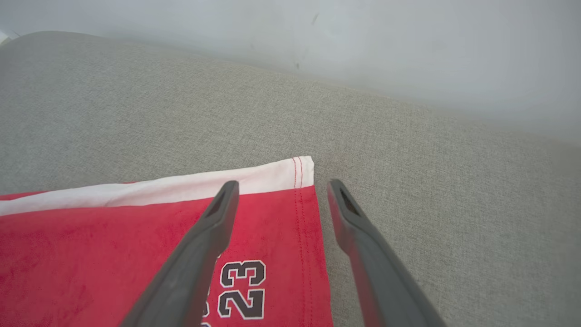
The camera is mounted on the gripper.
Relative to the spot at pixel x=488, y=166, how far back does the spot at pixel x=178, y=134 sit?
3.8 centimeters
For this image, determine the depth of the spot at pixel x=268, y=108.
24.6 centimeters
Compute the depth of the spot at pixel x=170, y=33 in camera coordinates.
44.5 centimeters
